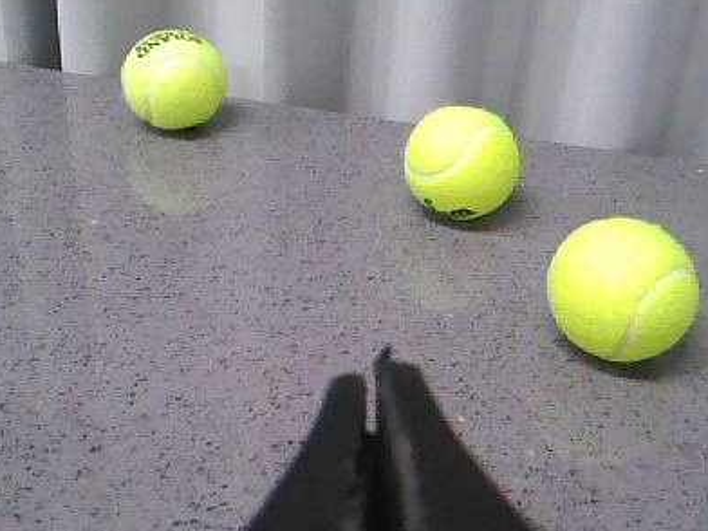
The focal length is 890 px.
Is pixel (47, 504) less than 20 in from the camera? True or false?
true

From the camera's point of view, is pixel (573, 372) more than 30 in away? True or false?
false

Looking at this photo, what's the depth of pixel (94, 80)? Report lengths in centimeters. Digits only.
66.8

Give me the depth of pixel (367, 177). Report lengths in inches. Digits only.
22.4

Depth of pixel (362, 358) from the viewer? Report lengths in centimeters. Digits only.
41.5

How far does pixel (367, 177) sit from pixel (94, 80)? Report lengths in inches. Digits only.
9.6

